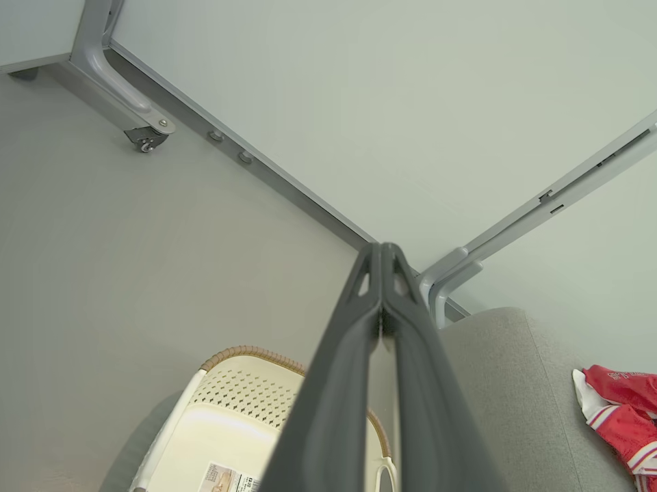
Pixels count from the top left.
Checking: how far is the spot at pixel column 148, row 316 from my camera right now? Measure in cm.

54.7 centimetres

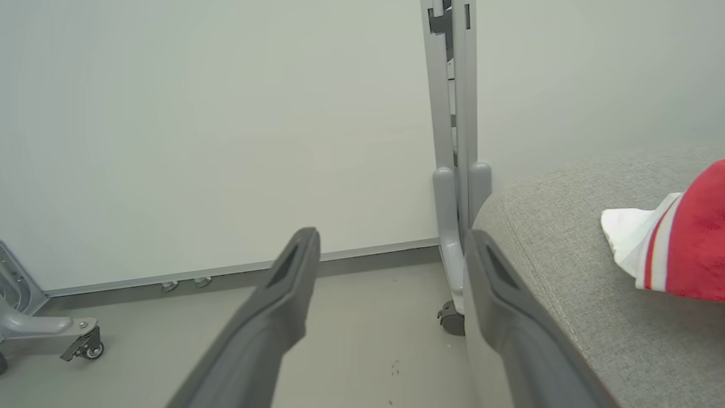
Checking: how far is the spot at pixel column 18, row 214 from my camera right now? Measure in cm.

75.4 centimetres

